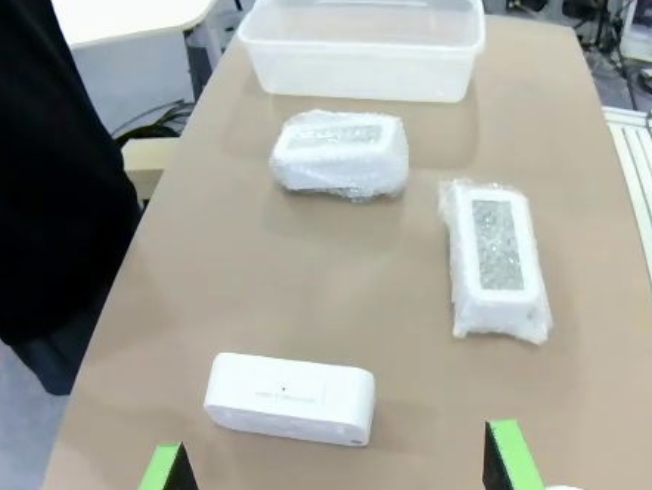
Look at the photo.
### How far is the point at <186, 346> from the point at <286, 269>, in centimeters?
13.2cm

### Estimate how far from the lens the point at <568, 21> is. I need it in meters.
2.225m

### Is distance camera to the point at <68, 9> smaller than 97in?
yes

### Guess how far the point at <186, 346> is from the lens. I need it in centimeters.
51.8cm

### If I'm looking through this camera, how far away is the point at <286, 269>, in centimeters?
56.6cm

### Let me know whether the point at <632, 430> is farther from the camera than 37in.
no

